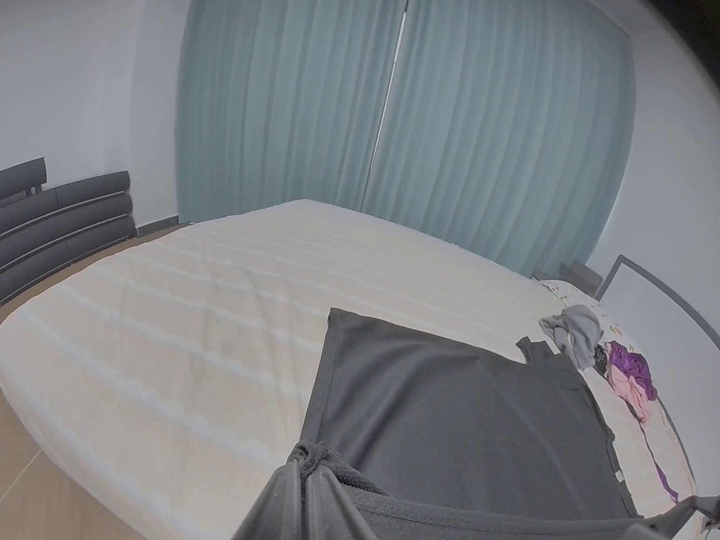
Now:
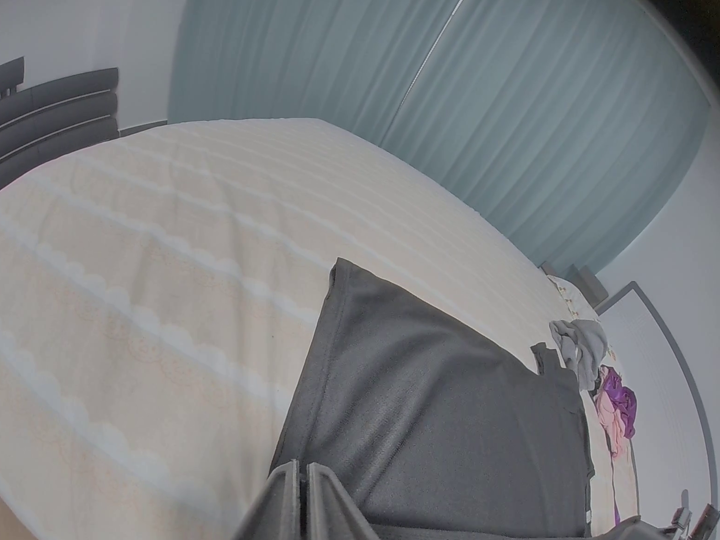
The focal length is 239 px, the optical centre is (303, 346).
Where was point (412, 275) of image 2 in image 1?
[391, 311]
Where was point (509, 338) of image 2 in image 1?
[489, 340]
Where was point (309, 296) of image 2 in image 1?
[315, 335]
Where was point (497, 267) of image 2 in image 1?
[476, 288]
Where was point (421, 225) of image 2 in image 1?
[398, 271]
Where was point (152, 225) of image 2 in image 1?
[204, 303]
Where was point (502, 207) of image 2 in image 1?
[481, 234]
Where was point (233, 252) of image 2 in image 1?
[261, 315]
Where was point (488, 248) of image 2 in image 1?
[467, 274]
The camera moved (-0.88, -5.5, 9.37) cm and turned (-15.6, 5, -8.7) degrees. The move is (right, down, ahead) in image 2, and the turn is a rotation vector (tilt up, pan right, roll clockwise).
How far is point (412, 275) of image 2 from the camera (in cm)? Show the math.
Match in image 1: (391, 311)
Lens distortion: too large to triangulate
Estimated depth ≈ 29.2 cm
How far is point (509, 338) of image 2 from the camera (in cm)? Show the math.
Match in image 1: (489, 340)
Lens distortion: too large to triangulate
Estimated depth ≈ 32.0 cm
